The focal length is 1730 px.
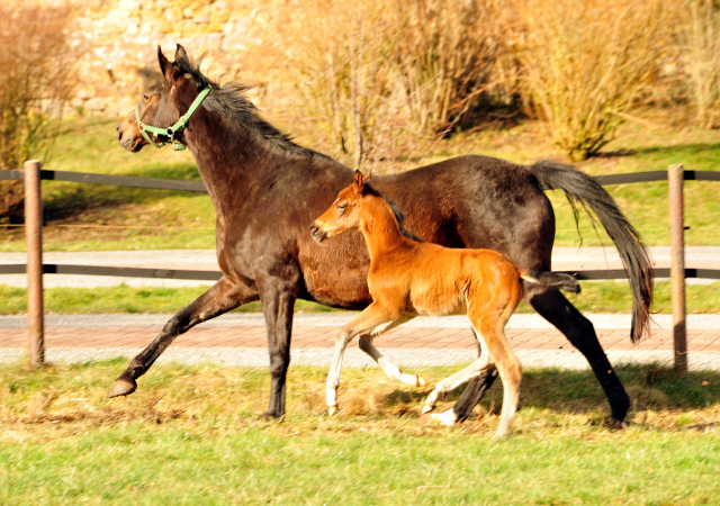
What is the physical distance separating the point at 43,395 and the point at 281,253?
2.54 meters

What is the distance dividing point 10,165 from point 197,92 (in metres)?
22.1

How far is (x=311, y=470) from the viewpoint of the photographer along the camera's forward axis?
28.7ft

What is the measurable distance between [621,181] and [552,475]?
570 cm

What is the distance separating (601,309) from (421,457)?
10604 millimetres

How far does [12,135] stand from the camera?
3366 cm

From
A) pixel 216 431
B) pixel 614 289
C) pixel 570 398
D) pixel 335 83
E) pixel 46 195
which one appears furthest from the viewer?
pixel 46 195

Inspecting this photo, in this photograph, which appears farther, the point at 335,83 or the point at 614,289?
the point at 335,83

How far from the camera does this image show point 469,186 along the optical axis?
1150 cm

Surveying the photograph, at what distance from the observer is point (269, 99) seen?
128 feet

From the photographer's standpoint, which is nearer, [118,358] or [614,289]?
[118,358]

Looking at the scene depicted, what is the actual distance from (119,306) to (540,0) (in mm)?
17048

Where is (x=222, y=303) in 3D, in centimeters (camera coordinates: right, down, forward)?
(-96, 35, 1210)

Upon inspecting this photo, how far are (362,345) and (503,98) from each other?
33.5 metres

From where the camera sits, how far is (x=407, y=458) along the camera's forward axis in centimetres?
915

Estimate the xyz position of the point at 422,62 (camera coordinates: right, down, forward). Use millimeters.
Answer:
(1386, -4233, 38500)

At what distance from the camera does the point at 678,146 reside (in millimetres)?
37625

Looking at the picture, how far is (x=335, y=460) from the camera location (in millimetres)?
9094

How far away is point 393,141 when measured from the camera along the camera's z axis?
27766 millimetres

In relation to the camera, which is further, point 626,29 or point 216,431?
point 626,29

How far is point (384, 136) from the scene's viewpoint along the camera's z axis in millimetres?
27891

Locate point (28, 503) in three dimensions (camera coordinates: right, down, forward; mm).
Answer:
(-1518, 1147, 7945)

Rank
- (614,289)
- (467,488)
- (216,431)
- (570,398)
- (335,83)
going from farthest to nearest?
1. (335,83)
2. (614,289)
3. (570,398)
4. (216,431)
5. (467,488)
